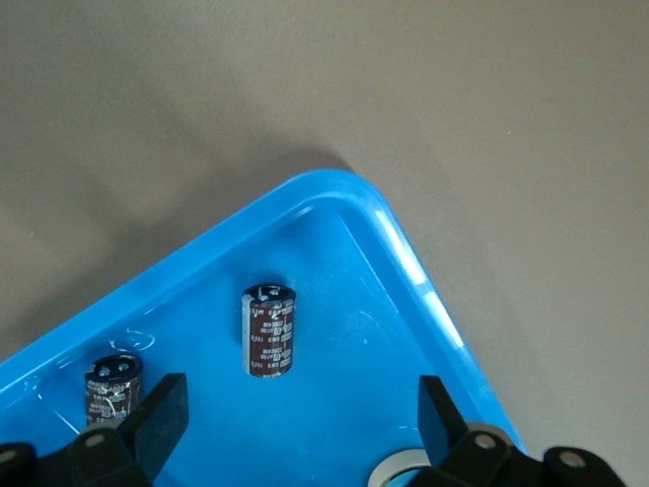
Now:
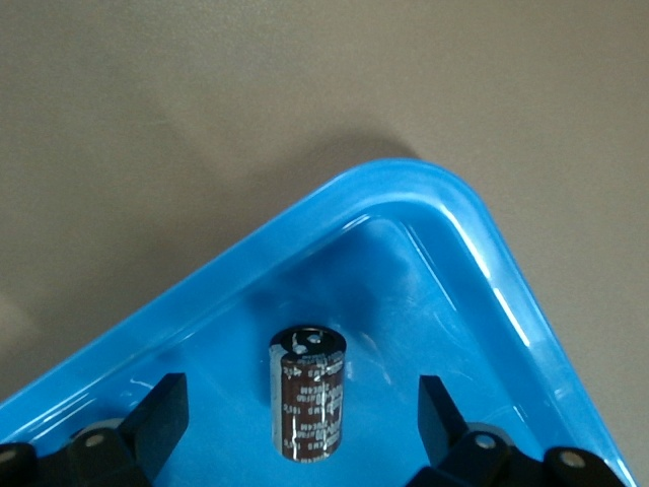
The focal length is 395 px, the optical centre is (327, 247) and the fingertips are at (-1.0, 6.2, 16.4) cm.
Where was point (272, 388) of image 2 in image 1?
[243, 324]
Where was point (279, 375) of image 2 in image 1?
[248, 315]
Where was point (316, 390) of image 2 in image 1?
[274, 324]
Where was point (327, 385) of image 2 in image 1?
[281, 321]
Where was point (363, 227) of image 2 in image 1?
[311, 215]
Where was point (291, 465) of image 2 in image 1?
[256, 380]
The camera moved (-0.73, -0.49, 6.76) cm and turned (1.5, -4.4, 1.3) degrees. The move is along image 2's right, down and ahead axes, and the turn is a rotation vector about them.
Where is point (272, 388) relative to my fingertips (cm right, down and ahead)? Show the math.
Same point in image 1: (243, 324)
Lens distortion: small
With the camera's turn undone = (243, 324) rotated by (-1.5, 4.4, -1.3) degrees = (276, 335)
Disparity in y = 335 - 388 = -53 px
Pixels from centre = 335 - 247 = 88 px
Depth = (focal length * move down - pixels from centre * move ahead) / disparity = (395 * (-0.49) - 88 * 6.76) / (-53) = (-193.55 - 594.88) / (-53) = -788.43 / (-53) = 14.9 cm
Right of the camera = (x - centre x) * depth / focal length = (272 - 327) * 14.9 / 395 = -2.1 cm
Down from the camera = (y - centre y) * depth / focal length = (388 - 247) * 14.9 / 395 = 5.3 cm
Offset = (right, down, depth) - fingertips = (-2.1, 5.3, 14.9) - (-1.0, 6.2, 16.4) = (-1.1, -0.9, -1.5) cm
Between the fingers? maybe
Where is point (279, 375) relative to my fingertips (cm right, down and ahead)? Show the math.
Same point in image 1: (248, 315)
Lens distortion: small
With the camera's turn undone = (248, 315) rotated by (-1.5, 4.4, -1.3) degrees = (280, 326)
Disparity in y = 326 - 375 = -49 px
Pixels from centre = 326 - 247 = 79 px
Depth = (focal length * move down - pixels from centre * move ahead) / disparity = (395 * (-0.49) - 79 * 6.76) / (-49) = (-193.55 - 534.04) / (-49) = -727.59 / (-49) = 14.8 cm
Right of the camera = (x - centre x) * depth / focal length = (279 - 327) * 14.8 / 395 = -1.8 cm
Down from the camera = (y - centre y) * depth / focal length = (375 - 247) * 14.8 / 395 = 4.8 cm
Offset = (right, down, depth) - fingertips = (-1.8, 4.8, 14.8) - (-1.0, 6.2, 16.4) = (-0.8, -1.4, -1.6) cm
Between the fingers? maybe
